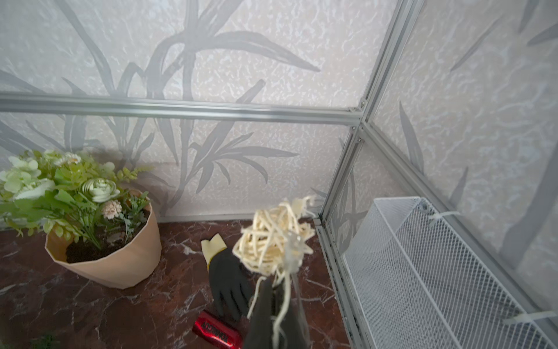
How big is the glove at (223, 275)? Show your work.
Physical size ≈ 22.1 cm
Edges: (208, 240), (240, 313)
Size in the image = √((240 - 208)² + (313 - 240)²) = 80 px
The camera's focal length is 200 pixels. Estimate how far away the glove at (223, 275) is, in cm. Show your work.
Depth = focal length × physical size / size in the image = 200 × 22.1 / 80 = 55.2 cm
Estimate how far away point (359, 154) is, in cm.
57.0
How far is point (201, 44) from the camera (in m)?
0.406
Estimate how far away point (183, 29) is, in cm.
38.6
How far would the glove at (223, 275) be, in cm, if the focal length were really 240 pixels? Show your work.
Depth = focal length × physical size / size in the image = 240 × 22.1 / 80 = 66.3 cm
